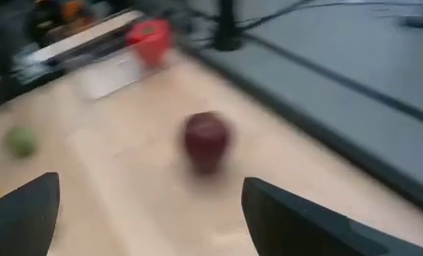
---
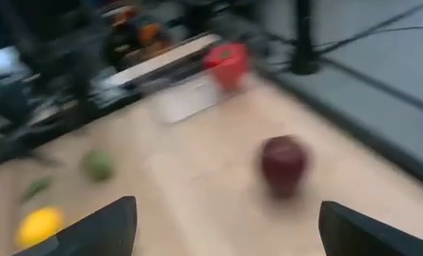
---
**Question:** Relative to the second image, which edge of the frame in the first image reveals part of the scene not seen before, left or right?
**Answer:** right

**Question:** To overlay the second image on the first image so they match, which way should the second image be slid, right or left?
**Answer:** left

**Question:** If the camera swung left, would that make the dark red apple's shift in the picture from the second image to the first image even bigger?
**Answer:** no

